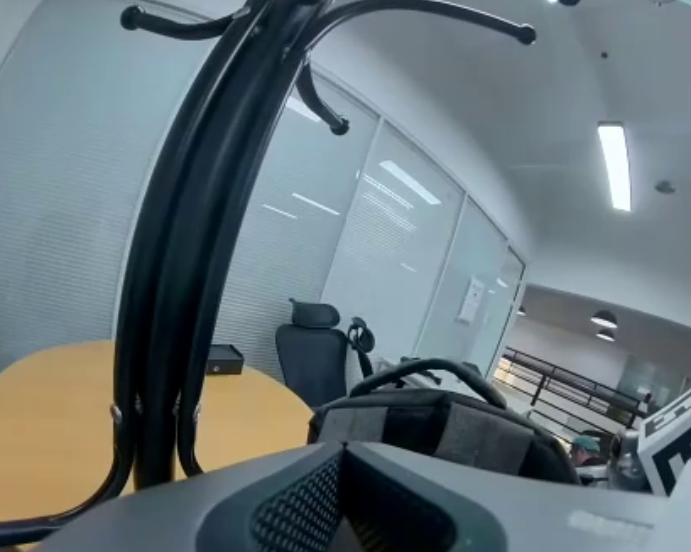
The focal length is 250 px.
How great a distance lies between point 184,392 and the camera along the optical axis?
0.124 meters

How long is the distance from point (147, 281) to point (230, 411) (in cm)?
70.9

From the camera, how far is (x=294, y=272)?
1394mm

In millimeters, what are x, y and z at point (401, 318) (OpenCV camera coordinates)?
(434, 321, 1928)

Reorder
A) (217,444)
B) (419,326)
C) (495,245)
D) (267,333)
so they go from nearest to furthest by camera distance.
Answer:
1. (217,444)
2. (267,333)
3. (419,326)
4. (495,245)

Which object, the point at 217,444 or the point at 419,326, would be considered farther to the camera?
the point at 419,326

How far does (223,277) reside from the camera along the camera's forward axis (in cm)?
13.7

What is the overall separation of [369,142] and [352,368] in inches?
56.90

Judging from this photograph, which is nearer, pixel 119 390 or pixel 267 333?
pixel 119 390

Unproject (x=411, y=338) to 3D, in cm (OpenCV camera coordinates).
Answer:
(55.4, 51.2, 203.9)

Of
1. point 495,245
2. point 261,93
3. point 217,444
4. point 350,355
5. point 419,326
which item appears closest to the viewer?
point 261,93

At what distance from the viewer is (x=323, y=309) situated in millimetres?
1402

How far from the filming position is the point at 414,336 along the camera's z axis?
206.1 centimetres

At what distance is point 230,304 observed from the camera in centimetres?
121.7

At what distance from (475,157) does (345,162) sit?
1.430 m

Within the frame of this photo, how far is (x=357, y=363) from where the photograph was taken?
1.589 metres

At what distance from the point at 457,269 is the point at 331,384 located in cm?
160.1

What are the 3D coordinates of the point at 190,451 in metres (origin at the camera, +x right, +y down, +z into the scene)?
(-0.103, 0.111, 0.125)

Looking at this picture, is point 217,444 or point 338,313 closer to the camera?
point 217,444

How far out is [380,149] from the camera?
5.268 feet

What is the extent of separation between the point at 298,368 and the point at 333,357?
27.2cm

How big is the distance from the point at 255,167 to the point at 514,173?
10.358 feet

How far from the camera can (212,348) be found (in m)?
0.901
